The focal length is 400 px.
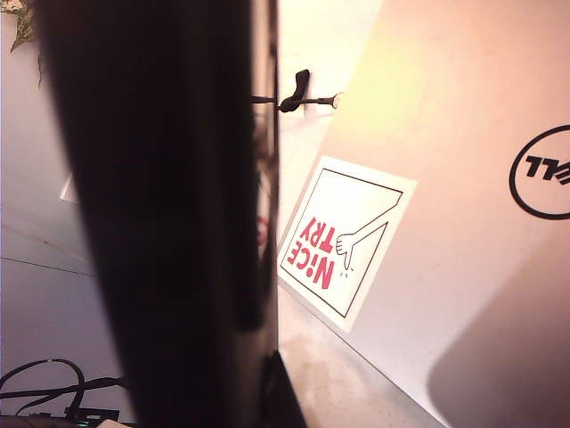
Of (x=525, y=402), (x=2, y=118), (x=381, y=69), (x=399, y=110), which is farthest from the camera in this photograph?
(x=2, y=118)

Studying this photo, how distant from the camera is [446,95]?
219 millimetres

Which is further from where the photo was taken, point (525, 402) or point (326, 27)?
point (326, 27)

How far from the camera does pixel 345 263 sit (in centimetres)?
24.0

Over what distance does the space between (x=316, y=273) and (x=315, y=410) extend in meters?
0.08

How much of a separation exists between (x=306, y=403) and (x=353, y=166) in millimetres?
154

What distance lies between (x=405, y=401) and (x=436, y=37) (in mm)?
203

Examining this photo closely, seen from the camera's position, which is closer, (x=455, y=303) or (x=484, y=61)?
(x=455, y=303)

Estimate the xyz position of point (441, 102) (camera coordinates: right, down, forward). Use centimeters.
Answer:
(8.2, -5.9, 22.1)

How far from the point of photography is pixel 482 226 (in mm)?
181

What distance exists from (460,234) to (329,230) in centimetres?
9.0

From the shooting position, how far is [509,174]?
7.03 inches

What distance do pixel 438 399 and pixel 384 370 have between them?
31mm

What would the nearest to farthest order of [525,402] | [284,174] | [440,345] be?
[525,402]
[440,345]
[284,174]

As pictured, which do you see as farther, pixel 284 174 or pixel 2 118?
pixel 2 118

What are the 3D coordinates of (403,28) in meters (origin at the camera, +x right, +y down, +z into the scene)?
(0.074, -0.119, 0.264)

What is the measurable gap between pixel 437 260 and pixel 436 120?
7.8cm

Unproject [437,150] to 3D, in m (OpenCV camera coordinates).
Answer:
(0.077, -0.033, 0.213)

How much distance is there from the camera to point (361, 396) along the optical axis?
9.04 inches

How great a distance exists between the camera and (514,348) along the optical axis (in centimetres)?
15.6

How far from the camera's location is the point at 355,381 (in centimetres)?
23.5

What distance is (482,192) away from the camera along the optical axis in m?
0.19

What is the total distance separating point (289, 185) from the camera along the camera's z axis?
1.147ft
